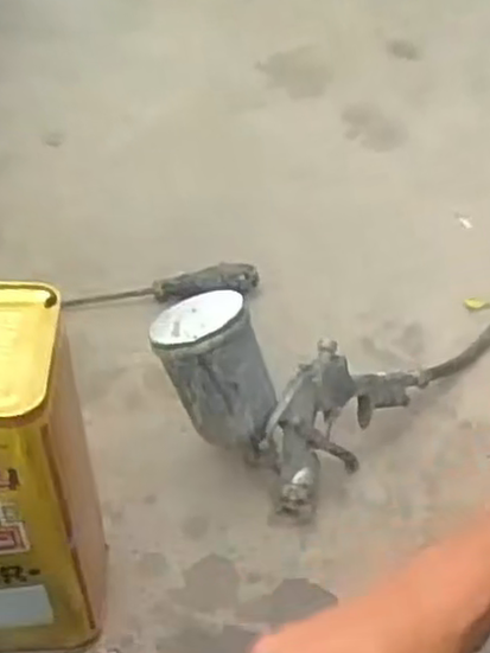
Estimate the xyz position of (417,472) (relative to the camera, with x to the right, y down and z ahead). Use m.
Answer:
(0.155, 0.132, 0.709)

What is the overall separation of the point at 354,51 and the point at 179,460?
830mm

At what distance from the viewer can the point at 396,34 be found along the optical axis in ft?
4.60

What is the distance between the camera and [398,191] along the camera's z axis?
1.07 metres

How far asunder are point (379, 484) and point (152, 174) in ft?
1.82

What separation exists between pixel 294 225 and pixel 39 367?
1.957 feet

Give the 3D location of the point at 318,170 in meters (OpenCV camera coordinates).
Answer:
(0.103, -0.204, 1.133)

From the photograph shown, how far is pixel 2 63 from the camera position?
1.17 m

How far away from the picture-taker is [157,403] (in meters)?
0.77

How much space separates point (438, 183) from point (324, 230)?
0.20 metres

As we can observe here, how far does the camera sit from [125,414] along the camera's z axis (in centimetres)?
77.1

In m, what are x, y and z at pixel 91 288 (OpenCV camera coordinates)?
(-0.166, -0.036, 0.935)

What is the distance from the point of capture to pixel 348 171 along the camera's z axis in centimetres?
111.8

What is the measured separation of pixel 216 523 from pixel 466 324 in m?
0.37

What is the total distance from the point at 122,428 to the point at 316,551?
8.98 inches

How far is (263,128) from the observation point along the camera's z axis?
1.19 meters

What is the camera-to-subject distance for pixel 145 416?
2.515ft

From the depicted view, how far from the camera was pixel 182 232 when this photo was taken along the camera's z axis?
0.99 meters
